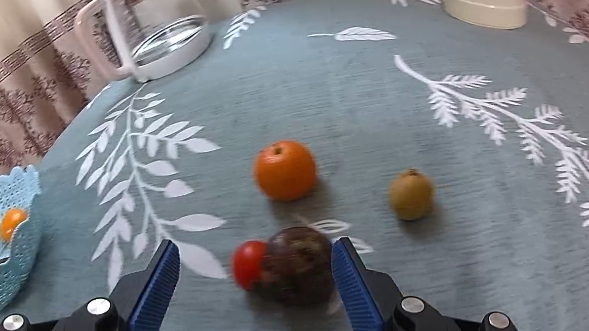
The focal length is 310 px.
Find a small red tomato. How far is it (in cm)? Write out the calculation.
Position in the image: (249, 261)
Edges: (242, 288), (251, 240)
Apparent size = sqrt((251 - 242)**2 + (288 - 240)**2) = 49 px
True size ~ 2.6 cm
Distance from the camera = focal length * true size / apparent size = 310 * 2.6 / 49 = 16.4 cm
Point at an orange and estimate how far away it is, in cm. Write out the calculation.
Position in the image: (285, 168)
Edges: (254, 178), (316, 164)
Apparent size = sqrt((316 - 254)**2 + (178 - 164)**2) = 64 px
True size ~ 4.0 cm
Distance from the camera = focal length * true size / apparent size = 310 * 4.0 / 64 = 19.4 cm
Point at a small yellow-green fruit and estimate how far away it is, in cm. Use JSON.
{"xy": [411, 194], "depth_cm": 15.3}
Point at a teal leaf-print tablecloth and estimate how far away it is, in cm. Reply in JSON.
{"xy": [360, 94], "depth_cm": 25.5}
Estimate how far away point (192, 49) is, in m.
0.46
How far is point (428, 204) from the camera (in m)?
0.15
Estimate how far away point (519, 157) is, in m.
0.15
